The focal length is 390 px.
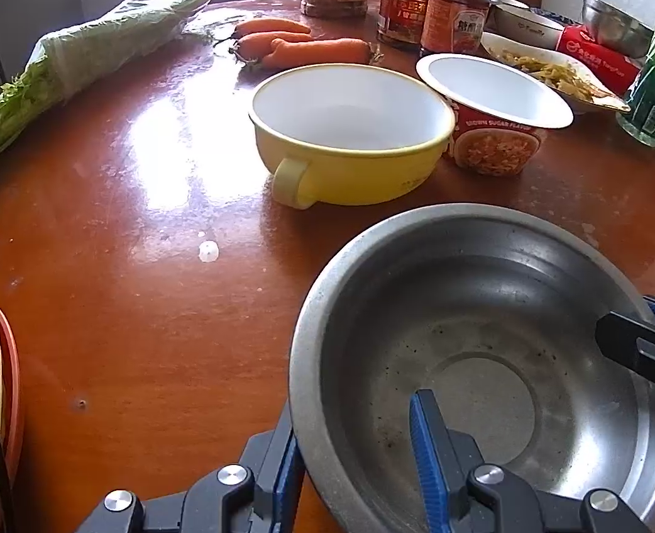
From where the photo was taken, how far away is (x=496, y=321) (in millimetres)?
155

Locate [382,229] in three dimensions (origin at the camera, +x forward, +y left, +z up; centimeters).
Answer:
(13.8, -2.0, 1.3)

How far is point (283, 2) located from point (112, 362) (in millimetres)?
656

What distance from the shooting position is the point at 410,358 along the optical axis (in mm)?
147

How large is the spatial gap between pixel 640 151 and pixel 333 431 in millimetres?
434

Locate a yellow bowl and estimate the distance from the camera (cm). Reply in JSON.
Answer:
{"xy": [351, 138], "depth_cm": 24.1}

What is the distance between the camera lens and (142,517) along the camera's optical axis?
6.3cm

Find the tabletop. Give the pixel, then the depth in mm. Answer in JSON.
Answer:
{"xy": [131, 251], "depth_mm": 188}

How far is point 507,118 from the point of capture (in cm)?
18.6

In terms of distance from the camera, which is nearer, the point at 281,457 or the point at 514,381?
the point at 281,457

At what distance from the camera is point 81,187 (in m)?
0.225

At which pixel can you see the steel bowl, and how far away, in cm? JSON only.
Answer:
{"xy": [483, 365], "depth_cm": 14.7}

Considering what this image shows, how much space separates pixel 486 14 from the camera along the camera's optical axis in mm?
304

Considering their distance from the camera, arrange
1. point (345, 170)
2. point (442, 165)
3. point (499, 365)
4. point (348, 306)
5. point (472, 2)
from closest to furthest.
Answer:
point (348, 306), point (499, 365), point (345, 170), point (442, 165), point (472, 2)

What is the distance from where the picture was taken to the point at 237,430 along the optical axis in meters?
0.133

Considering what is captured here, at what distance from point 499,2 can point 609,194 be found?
0.400m

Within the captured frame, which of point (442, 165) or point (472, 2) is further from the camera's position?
point (472, 2)

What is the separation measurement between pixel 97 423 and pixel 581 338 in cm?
21.0

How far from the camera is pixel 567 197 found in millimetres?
233

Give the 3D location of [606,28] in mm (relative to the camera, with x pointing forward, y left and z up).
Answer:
(329, -345, 324)
